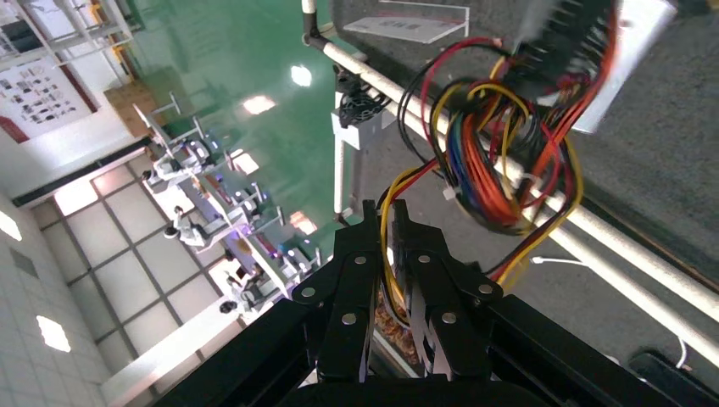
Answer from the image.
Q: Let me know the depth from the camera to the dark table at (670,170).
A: 20.4 inches
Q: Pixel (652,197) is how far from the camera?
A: 22.0 inches
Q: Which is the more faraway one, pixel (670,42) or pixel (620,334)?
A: pixel (620,334)
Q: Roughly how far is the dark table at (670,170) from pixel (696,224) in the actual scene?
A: 3.8 inches
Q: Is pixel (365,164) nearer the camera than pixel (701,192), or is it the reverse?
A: pixel (701,192)
